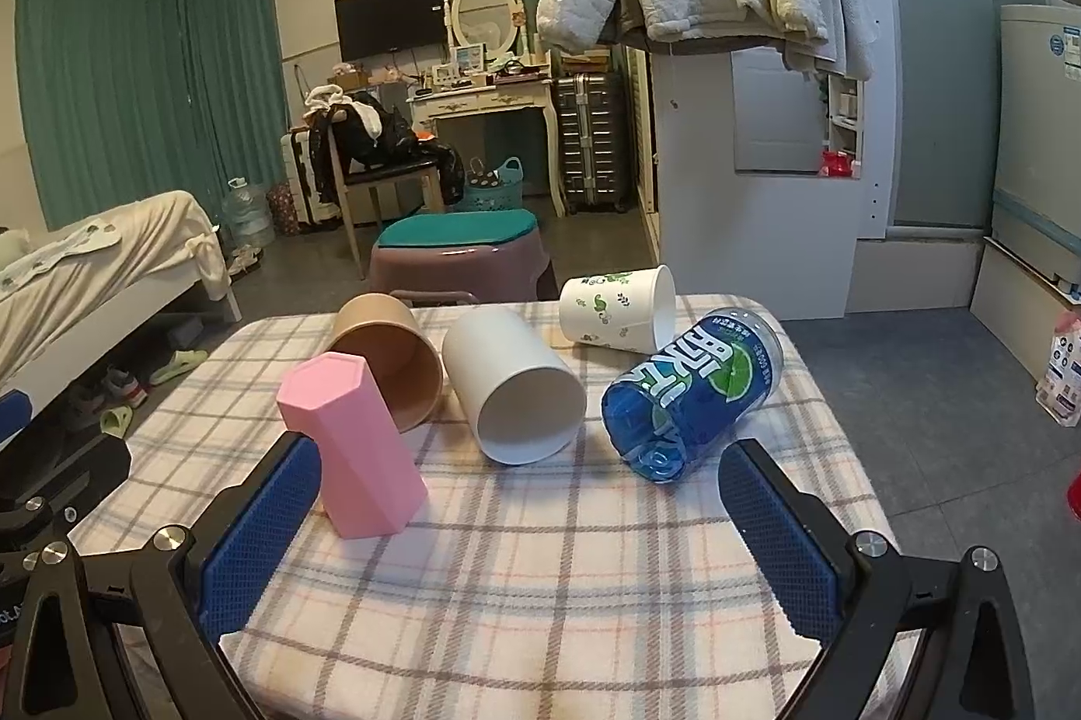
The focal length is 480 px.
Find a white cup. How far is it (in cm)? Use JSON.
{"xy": [524, 403], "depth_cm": 29.1}
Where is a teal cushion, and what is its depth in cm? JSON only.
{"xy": [442, 228], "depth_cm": 90.4}
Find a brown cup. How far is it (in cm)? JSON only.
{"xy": [373, 326], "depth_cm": 29.9}
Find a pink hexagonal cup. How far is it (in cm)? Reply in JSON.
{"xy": [329, 400], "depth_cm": 21.0}
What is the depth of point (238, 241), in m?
2.535
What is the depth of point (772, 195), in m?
1.135
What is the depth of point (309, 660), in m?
0.165
